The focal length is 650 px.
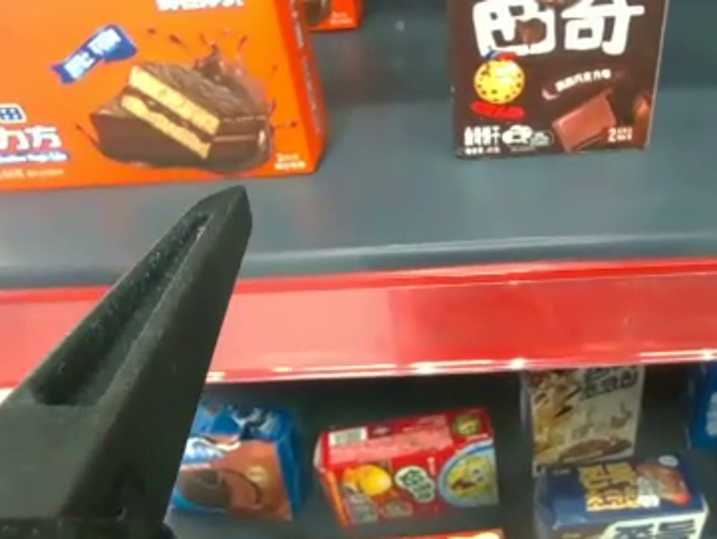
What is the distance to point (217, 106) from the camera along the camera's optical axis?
244 millimetres

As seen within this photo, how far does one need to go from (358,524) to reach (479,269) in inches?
15.67

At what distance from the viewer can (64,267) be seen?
0.226 m

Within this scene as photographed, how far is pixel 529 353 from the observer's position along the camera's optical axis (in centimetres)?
21.7

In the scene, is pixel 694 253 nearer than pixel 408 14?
Yes

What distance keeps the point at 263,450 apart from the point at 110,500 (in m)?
0.441

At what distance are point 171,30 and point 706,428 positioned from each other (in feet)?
1.680

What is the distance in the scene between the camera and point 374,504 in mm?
534

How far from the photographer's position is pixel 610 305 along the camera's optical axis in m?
0.207

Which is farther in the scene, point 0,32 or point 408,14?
point 408,14

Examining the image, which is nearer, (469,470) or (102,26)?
(102,26)

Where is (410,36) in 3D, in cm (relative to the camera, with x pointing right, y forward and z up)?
(3.1, 37.7, 13.8)

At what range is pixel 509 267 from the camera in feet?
0.684

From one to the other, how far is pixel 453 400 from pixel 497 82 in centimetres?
34.1

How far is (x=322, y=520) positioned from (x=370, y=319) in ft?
1.252

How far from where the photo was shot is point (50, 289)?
0.739 ft

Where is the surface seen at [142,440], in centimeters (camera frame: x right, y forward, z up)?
(-2.7, 8.6, -2.1)

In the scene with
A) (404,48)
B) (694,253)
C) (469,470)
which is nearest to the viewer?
(694,253)

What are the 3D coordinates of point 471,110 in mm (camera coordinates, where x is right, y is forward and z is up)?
(45, 251, 63)

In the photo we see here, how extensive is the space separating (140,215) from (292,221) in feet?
0.183

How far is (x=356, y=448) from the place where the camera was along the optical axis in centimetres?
50.9

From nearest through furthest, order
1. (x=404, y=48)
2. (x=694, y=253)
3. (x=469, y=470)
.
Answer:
(x=694, y=253) → (x=404, y=48) → (x=469, y=470)

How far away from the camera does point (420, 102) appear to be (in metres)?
0.306
